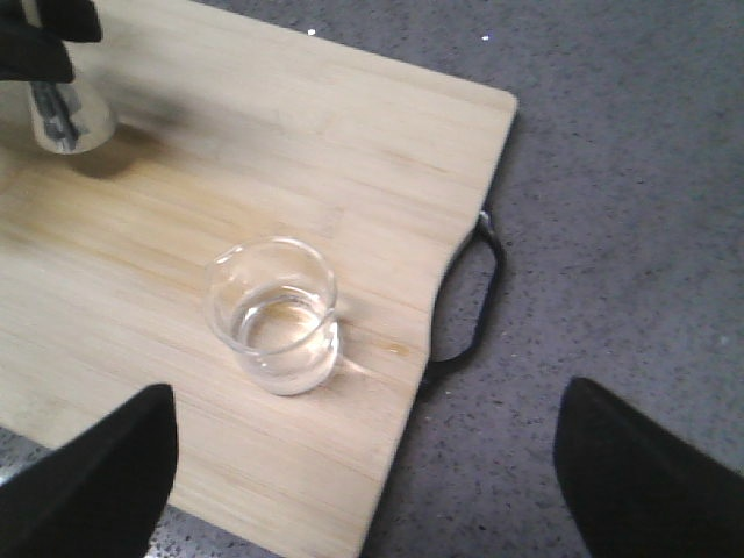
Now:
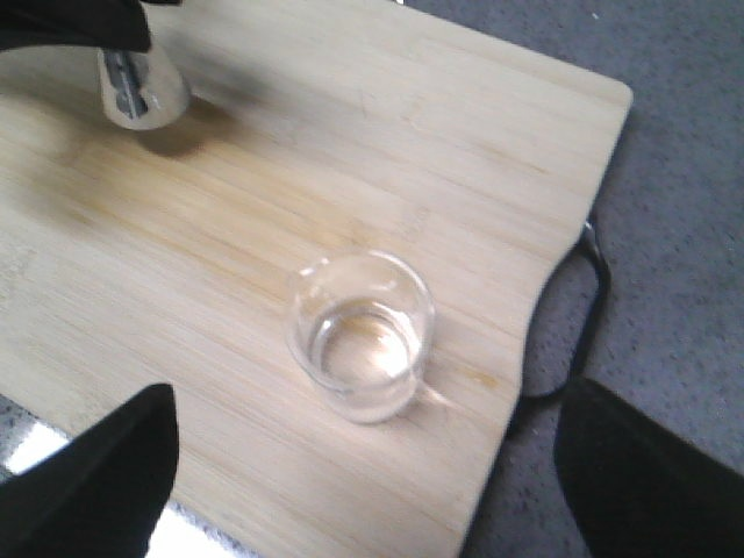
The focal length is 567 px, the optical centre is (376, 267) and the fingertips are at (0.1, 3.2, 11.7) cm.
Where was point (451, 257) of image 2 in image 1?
[363, 247]
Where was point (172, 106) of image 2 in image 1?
[100, 132]
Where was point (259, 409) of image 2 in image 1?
[192, 392]
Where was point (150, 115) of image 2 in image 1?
[79, 141]
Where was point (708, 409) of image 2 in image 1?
[596, 360]
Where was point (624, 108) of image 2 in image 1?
[510, 113]
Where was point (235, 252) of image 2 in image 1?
[166, 258]
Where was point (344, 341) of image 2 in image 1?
[268, 326]
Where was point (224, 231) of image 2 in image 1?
[154, 240]
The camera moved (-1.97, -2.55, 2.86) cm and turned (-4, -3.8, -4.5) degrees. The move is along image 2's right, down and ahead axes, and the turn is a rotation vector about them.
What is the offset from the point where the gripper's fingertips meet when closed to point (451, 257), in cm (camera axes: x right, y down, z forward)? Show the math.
In image 1: (363, 247)
Lens distortion: small
With the camera's turn undone = (363, 247) rotated by (4, 3.8, 4.5) degrees = (404, 208)
Shift in y = 208 - 257 = -49 px
Pixels from centre = 208 - 267 = -59 px
Depth = (focal length * move down - pixels from centre * move ahead) / shift = (567 * (-2.55) - (-59) * 2.86) / (-49) = (-1445.85 - (-168.74)) / (-49) = -1277.11 / (-49) = 26.1 cm
Right of the camera = (x - centre x) * depth / focal length = (451 - 376) * 26.1 / 567 = 3.5 cm
Down from the camera = (y - centre y) * depth / focal length = (257 - 267) * 26.1 / 567 = -0.5 cm
From the fingertips = (right, down, depth) - fingertips = (3.5, -0.5, 26.1) - (0.1, 3.2, 11.7) = (3.4, -3.7, 14.4) cm
Would the fingertips close on that exact spot? no
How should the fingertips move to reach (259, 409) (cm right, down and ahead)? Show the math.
In image 1: (192, 392)
Lens distortion: small
With the camera's turn undone = (192, 392) rotated by (4, 3.8, 4.5) degrees = (227, 336)
Shift in y = 336 - 409 = -73 px
Pixels from centre = 336 - 267 = 69 px
Depth = (focal length * move down - pixels from centre * move ahead) / shift = (567 * (-2.55) - 69 * 2.86) / (-73) = (-1445.85 - 197.34) / (-73) = -1643.19 / (-73) = 22.5 cm
Right of the camera = (x - centre x) * depth / focal length = (259 - 376) * 22.5 / 567 = -4.6 cm
Down from the camera = (y - centre y) * depth / focal length = (409 - 267) * 22.5 / 567 = 5.6 cm
From the fingertips = (right, down, depth) - fingertips = (-4.6, 5.6, 22.5) - (0.1, 3.2, 11.7) = (-4.7, 2.4, 10.8) cm
Would the fingertips close on that exact spot? no
